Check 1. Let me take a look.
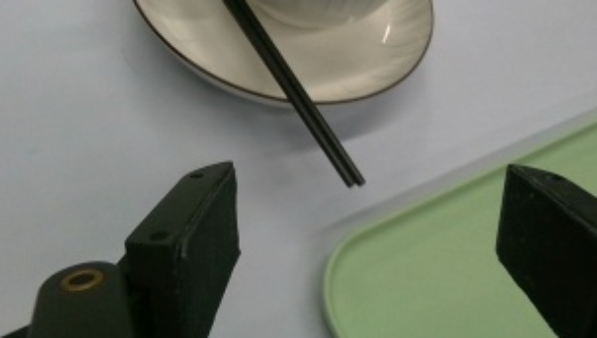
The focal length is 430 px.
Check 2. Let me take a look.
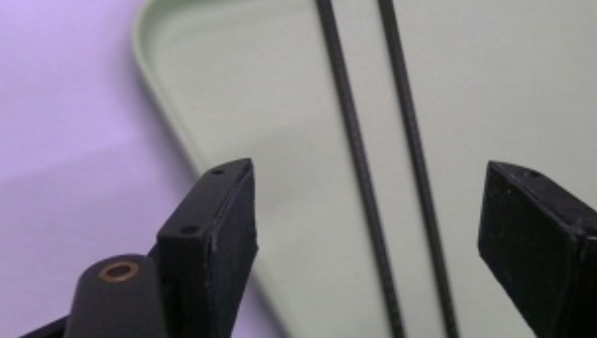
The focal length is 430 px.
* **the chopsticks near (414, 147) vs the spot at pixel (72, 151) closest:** the spot at pixel (72, 151)
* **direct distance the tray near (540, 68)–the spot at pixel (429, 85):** 4.0 inches
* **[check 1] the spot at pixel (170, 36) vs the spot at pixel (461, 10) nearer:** the spot at pixel (170, 36)
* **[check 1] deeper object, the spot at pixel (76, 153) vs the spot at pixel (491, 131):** the spot at pixel (491, 131)
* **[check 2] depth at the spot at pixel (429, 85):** 8.9 inches
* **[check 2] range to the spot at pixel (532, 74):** 10.4 inches
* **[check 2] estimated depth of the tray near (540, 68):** 10.7 inches
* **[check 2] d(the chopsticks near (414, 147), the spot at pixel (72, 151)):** 5.6 inches
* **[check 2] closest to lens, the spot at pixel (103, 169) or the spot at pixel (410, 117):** the spot at pixel (103, 169)
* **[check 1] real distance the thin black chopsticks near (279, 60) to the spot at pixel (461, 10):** 7.4 inches
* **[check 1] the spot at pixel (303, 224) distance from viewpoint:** 8.7 inches
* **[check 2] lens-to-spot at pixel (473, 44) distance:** 10.0 inches
